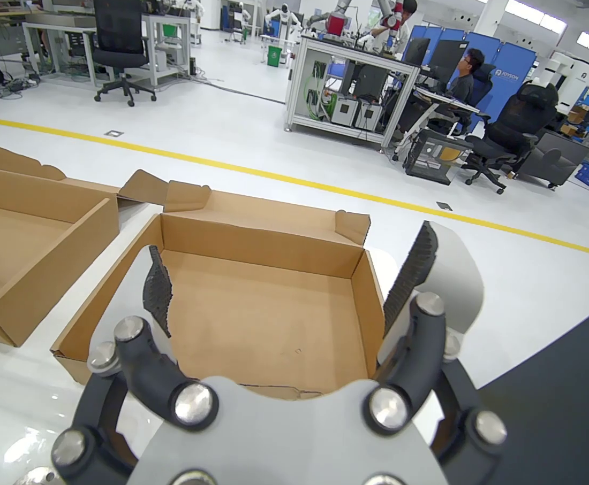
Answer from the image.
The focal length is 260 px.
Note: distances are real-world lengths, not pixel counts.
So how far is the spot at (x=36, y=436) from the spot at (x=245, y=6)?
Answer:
321.4 in
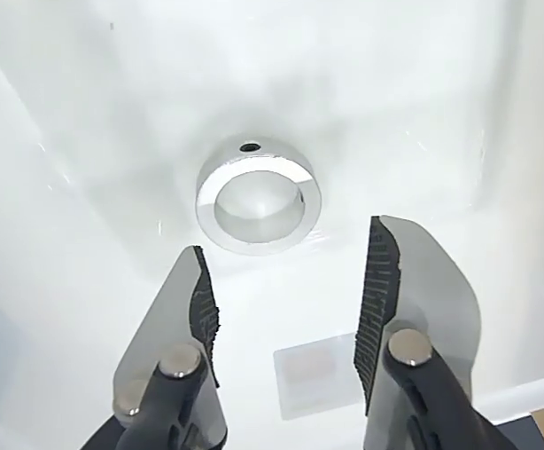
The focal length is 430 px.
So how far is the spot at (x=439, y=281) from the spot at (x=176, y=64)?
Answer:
4.5 in
